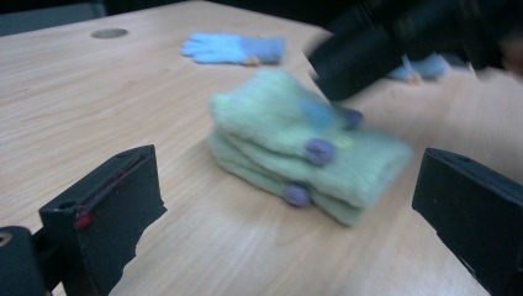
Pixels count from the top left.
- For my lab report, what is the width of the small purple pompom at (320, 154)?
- 0.6 inches
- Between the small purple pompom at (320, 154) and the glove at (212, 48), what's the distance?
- 9.8 inches
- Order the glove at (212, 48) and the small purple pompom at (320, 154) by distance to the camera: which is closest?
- The small purple pompom
